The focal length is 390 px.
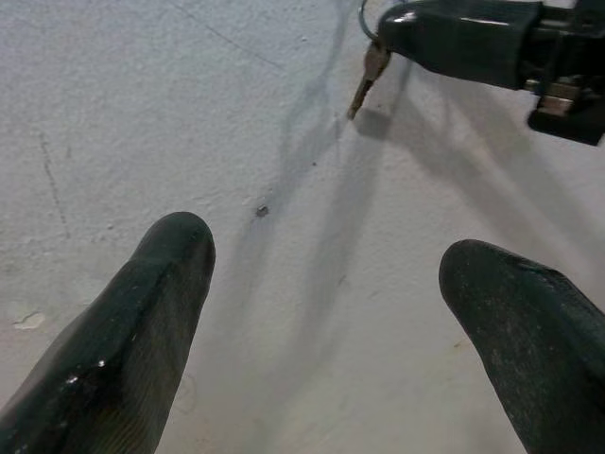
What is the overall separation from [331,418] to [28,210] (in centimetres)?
26.9

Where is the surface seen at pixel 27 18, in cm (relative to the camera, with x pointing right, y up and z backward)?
(-11.1, 8.3, -15.4)

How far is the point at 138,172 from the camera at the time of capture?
19.2cm

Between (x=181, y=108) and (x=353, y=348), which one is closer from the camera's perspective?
(x=181, y=108)

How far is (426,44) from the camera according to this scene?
6.96 inches

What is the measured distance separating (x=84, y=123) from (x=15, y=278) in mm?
92

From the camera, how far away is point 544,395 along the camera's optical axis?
6.6 cm

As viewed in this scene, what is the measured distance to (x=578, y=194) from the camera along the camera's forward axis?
0.28m

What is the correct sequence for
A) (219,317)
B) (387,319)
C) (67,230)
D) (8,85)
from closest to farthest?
1. (8,85)
2. (67,230)
3. (219,317)
4. (387,319)

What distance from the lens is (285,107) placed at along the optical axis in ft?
0.65

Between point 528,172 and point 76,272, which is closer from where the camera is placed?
point 76,272

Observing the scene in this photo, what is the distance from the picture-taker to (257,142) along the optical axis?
203mm

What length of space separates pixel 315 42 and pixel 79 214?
145mm

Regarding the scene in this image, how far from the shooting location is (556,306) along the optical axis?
0.217ft

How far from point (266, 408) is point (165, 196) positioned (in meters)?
0.19

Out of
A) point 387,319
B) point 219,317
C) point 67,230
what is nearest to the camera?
point 67,230

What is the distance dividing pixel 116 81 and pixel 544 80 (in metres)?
0.18

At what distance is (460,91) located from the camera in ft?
0.72

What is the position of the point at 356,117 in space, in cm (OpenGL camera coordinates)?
(2.8, 5.9, -21.2)

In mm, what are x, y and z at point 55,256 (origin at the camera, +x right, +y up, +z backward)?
(-130, -17, -199)

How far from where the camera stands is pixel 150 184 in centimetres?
19.6

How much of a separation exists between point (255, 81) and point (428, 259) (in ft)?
0.56

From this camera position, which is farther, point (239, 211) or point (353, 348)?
point (353, 348)
